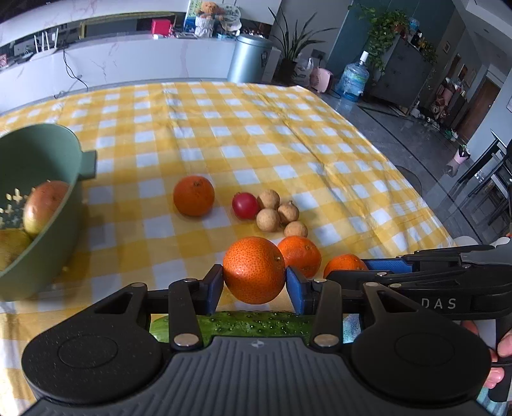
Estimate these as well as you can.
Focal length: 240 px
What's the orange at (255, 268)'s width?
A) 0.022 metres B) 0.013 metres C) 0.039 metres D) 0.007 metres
C) 0.039 metres
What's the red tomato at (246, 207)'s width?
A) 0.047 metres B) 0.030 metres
B) 0.030 metres
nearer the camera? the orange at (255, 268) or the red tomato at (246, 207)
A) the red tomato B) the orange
B) the orange
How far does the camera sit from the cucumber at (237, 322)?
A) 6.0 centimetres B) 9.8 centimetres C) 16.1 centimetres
C) 16.1 centimetres
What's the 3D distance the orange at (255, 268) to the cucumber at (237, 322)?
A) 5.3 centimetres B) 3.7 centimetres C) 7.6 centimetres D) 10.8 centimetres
A) 5.3 centimetres
